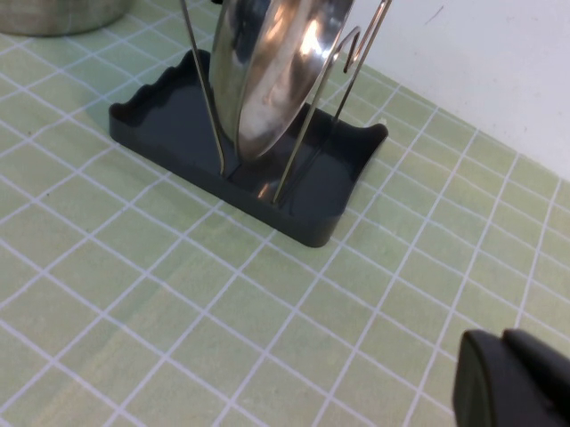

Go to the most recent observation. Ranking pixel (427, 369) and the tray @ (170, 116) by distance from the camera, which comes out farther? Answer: The tray @ (170, 116)
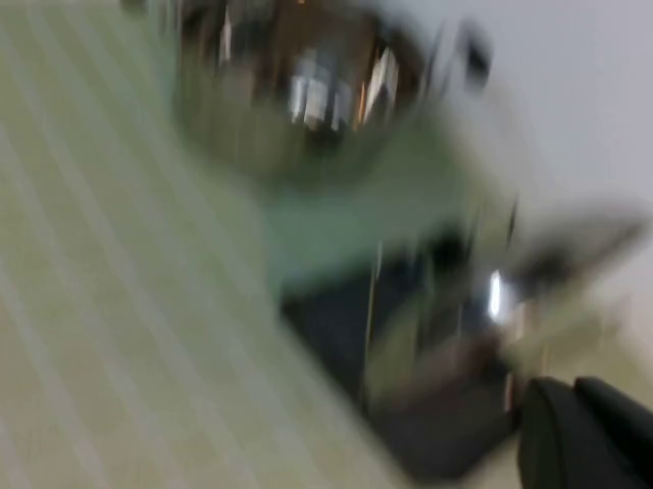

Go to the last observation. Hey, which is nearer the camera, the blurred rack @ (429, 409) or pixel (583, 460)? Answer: Pixel (583, 460)
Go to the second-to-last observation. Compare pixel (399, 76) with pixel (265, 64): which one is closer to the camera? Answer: Pixel (265, 64)
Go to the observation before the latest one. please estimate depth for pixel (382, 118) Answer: 53.4 centimetres
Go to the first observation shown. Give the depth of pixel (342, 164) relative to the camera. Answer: 47.8 centimetres
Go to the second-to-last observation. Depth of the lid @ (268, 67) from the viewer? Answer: 37.5 centimetres
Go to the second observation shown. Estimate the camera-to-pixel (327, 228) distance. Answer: 57.2 centimetres
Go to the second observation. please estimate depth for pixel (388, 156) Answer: 65.8 centimetres
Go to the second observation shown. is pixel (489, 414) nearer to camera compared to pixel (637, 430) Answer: No
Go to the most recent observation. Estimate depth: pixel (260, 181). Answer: 54.5 centimetres
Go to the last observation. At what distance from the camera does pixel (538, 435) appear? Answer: 10.6 centimetres
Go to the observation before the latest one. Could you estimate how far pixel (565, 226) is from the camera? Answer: 50.0 centimetres
